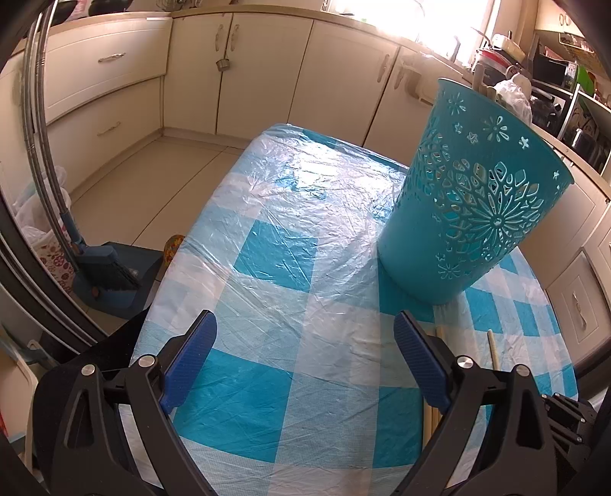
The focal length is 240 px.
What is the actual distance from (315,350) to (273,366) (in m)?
0.028

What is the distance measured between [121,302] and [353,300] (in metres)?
0.550

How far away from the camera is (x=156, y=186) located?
32.62 inches

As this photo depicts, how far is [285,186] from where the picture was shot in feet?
0.785

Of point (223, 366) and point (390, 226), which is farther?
point (390, 226)

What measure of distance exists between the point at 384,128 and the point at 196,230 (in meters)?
1.015

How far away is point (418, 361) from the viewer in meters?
0.082

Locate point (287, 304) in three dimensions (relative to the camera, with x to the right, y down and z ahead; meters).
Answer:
(-0.010, 0.037, 0.151)

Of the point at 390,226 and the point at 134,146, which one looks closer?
the point at 390,226

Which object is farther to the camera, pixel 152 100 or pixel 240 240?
pixel 152 100

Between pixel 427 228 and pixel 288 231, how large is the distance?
11.1 cm

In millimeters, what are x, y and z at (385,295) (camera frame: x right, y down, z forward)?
(65, 38, 177)

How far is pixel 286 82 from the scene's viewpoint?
85.0 cm

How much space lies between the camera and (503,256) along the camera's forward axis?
0.125 metres

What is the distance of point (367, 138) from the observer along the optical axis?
38.34 inches

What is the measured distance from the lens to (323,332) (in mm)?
143

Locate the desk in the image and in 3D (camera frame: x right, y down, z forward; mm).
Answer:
(267,400), at (-20, 82, 106)

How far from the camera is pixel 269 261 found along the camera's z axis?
171 millimetres

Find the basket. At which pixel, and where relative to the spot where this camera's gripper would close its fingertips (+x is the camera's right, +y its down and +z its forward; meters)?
[469,206], offset (0.100, -0.059, -0.016)
